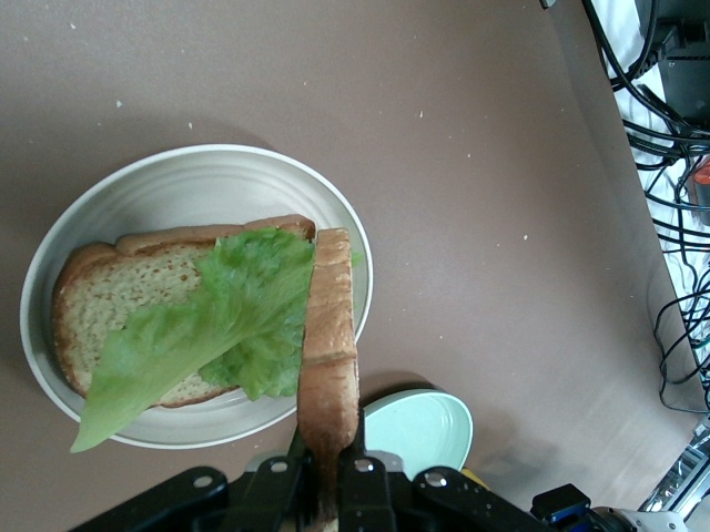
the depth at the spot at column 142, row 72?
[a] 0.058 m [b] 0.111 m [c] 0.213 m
[c]
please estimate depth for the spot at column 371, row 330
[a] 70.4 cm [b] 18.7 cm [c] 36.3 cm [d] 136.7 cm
[c]
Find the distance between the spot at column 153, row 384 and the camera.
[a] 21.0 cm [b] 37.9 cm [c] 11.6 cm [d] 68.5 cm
[a]
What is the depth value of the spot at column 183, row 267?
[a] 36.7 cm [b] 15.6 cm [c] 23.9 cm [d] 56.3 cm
[c]
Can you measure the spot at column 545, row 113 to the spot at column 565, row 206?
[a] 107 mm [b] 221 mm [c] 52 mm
[a]
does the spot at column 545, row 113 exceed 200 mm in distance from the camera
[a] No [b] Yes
[b]
